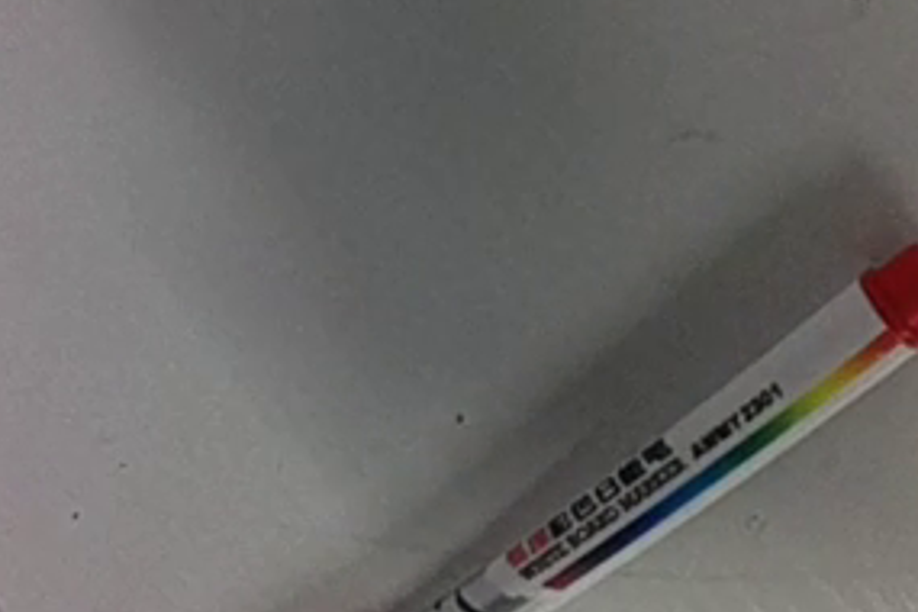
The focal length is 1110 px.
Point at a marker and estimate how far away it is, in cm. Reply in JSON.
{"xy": [877, 320], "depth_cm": 12.2}
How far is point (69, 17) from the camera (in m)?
0.16
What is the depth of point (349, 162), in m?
0.15
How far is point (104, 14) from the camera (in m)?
0.15
